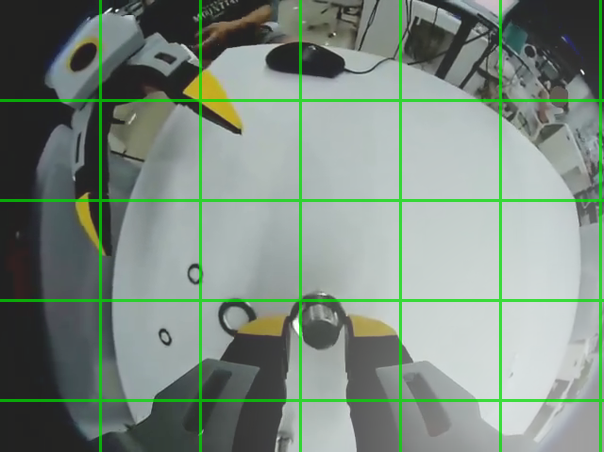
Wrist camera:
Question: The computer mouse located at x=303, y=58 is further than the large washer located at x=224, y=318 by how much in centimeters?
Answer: Around 4.2 centimetres deeper.

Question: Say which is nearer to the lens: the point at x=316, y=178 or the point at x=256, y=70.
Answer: I'd say the point at x=316, y=178.

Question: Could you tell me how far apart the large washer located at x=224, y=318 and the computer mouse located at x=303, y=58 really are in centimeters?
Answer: Straight line: 31.1 centimetres.

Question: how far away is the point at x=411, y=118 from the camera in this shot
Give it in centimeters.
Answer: Roughly 19.2 centimetres from the viewpoint.

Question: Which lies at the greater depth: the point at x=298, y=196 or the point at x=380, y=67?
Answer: The point at x=380, y=67 is the more distant one.

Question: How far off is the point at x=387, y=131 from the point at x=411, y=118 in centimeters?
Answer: Straight line: 4.9 centimetres.

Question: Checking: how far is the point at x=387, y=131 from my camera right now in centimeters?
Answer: About 18.7 centimetres.

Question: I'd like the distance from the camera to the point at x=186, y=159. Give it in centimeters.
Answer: Depth: 18.1 centimetres.

